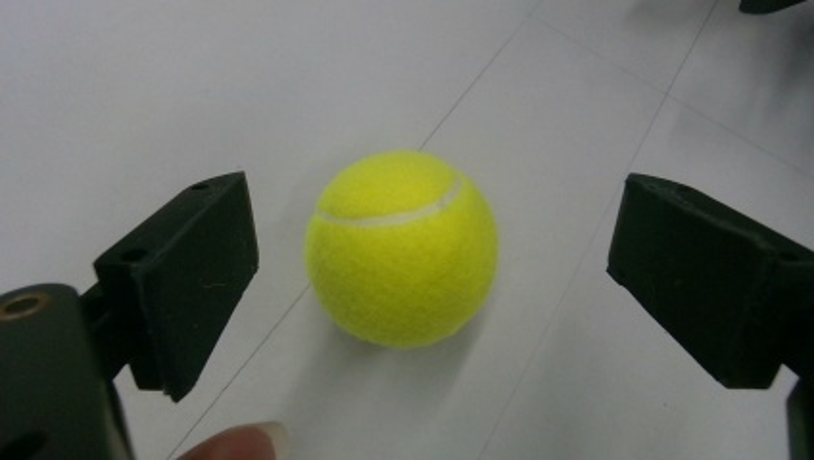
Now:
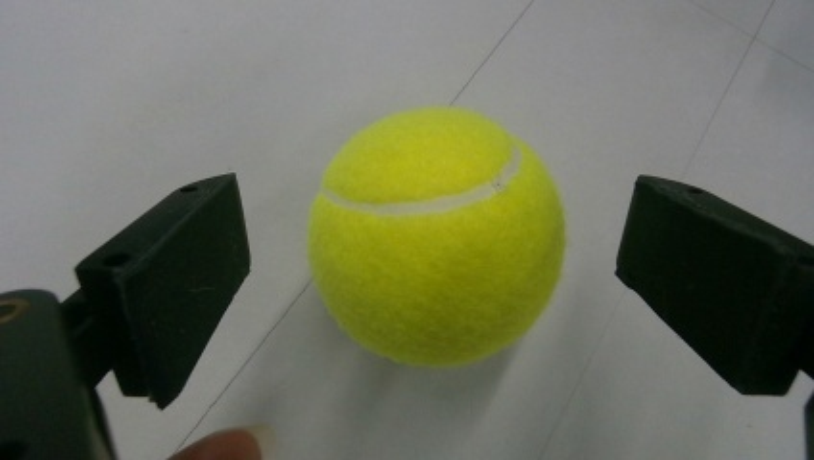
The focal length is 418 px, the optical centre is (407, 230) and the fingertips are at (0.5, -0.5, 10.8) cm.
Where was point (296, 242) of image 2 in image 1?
[294, 257]
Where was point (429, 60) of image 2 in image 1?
[402, 112]
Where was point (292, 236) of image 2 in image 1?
[291, 253]
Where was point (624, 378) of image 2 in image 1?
[565, 366]
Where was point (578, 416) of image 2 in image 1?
[527, 397]
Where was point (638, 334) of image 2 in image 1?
[575, 330]
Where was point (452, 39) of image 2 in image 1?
[421, 96]
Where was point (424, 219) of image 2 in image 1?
[389, 228]
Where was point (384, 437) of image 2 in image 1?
[366, 414]
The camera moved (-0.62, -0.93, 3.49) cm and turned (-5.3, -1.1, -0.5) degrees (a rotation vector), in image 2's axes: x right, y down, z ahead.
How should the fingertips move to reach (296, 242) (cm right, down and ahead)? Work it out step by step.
Match in image 1: (294, 257)
Lens distortion: small
With the camera's turn undone = (294, 257) rotated by (5.3, 1.1, 0.5) degrees = (303, 217)
Disparity in y = 217 − 242 = -25 px
Pixels from centre = 217 − 230 = -13 px
Depth = (focal length × move down − pixels from centre × move ahead) / disparity = (418 × (-0.93) − (-13) × 3.49) / (-25) = (-388.74 − (-45.37)) / (-25) = -343.37 / (-25) = 13.7 cm
Right of the camera = (x − centre x) × depth / focal length = (296 − 407) × 13.7 / 418 = -3.6 cm
Down from the camera = (y − centre y) × depth / focal length = (242 − 230) × 13.7 / 418 = 0.4 cm
Offset = (right, down, depth) − fingertips = (-3.6, 0.4, 13.7) − (0.5, -0.5, 10.8) = (-4.1, 0.9, 2.9) cm
Between the fingers? no
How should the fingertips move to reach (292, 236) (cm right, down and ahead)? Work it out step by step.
Match in image 1: (291, 253)
Lens distortion: small
With the camera's turn undone = (291, 253) rotated by (5.3, 1.1, 0.5) degrees = (300, 213)
Disparity in y = 213 − 236 = -23 px
Pixels from centre = 213 − 230 = -17 px
Depth = (focal length × move down − pixels from centre × move ahead) / disparity = (418 × (-0.93) − (-17) × 3.49) / (-23) = (-388.74 − (-59.33)) / (-23) = -329.41 / (-23) = 14.3 cm
Right of the camera = (x − centre x) × depth / focal length = (292 − 407) × 14.3 / 418 = -3.9 cm
Down from the camera = (y − centre y) × depth / focal length = (236 − 230) × 14.3 / 418 = 0.2 cm
Offset = (right, down, depth) − fingertips = (-3.9, 0.2, 14.3) − (0.5, -0.5, 10.8) = (-4.4, 0.7, 3.5) cm
Between the fingers? no
